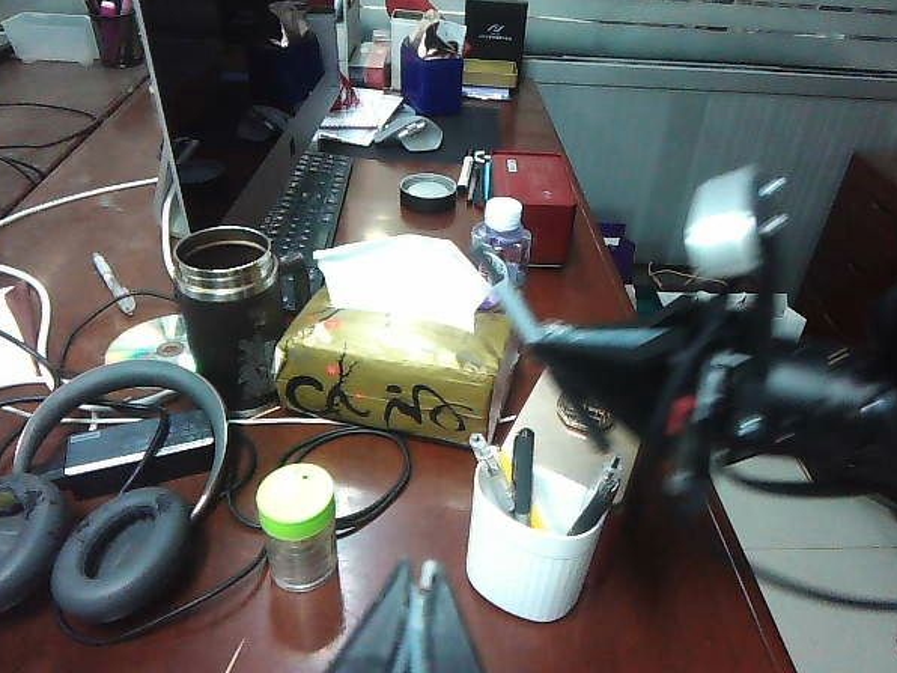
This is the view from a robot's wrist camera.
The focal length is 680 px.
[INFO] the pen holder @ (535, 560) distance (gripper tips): 371 mm
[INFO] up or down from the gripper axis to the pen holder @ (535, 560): down
